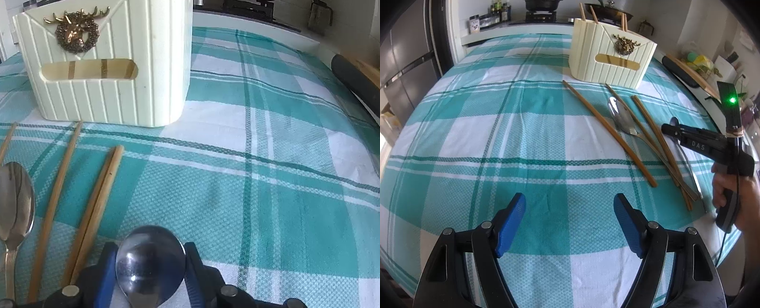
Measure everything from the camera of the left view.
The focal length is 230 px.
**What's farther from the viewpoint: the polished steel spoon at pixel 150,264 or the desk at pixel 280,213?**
I think the desk.

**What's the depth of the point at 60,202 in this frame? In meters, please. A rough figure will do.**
Roughly 0.13 m.

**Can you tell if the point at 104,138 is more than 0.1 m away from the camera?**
yes

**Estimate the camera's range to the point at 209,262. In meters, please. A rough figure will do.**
Looks like 0.12 m.

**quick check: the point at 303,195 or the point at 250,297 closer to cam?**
Closer: the point at 250,297

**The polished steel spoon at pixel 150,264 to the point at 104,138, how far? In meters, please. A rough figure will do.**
Close to 0.12 m.

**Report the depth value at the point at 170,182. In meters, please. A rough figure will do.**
Roughly 0.16 m.

